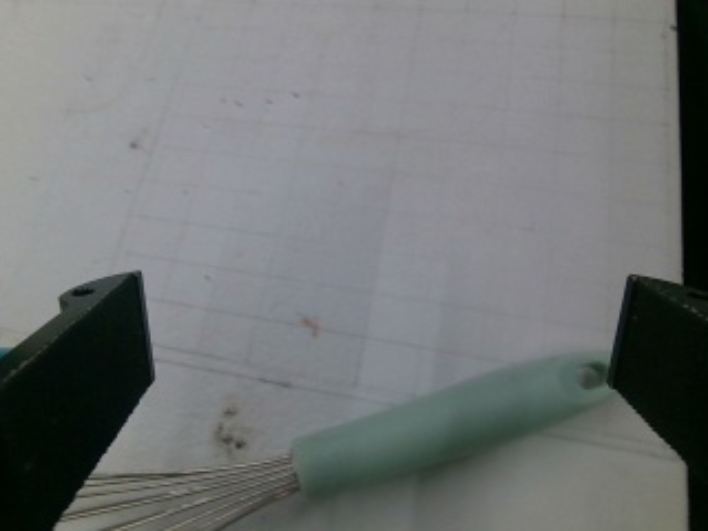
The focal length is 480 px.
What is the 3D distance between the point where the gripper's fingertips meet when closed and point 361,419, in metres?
0.083

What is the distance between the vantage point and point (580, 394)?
17.3 centimetres

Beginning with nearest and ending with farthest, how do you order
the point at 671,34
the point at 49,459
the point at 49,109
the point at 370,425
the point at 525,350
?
the point at 49,459
the point at 370,425
the point at 525,350
the point at 671,34
the point at 49,109

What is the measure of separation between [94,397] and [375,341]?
136mm

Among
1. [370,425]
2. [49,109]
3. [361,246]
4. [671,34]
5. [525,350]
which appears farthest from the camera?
[49,109]

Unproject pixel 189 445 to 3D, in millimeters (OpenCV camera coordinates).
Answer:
(-68, 74, 195)

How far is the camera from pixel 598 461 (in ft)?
0.594

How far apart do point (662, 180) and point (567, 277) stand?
0.207ft

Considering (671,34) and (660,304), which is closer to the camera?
(660,304)

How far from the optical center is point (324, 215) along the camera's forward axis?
22.3 centimetres

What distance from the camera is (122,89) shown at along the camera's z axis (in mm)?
259

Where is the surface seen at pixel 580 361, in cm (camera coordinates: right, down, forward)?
(8.4, 3.6, 18.3)

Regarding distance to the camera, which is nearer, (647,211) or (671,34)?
(647,211)

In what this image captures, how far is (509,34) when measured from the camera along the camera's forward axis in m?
0.246

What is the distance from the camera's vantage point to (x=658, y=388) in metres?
0.086

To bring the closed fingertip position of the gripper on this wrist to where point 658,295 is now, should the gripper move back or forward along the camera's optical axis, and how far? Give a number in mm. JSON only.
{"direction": "back", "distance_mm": 28}

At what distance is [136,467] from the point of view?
0.635ft

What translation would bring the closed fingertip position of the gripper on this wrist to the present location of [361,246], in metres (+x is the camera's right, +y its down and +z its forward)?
(-0.001, -0.016, 0.103)

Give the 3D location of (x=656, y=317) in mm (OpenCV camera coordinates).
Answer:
(53, 9, 86)

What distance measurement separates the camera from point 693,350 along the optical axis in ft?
0.258

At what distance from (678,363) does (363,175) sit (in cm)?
16.5

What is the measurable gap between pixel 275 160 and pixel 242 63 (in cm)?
6.5

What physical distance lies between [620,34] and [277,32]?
174 millimetres

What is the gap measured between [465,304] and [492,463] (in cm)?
6.2

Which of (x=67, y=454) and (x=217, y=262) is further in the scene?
(x=217, y=262)

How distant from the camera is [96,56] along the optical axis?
0.880 ft

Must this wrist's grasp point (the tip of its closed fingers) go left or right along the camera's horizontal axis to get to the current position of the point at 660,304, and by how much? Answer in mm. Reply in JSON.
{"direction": "right", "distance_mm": 49}
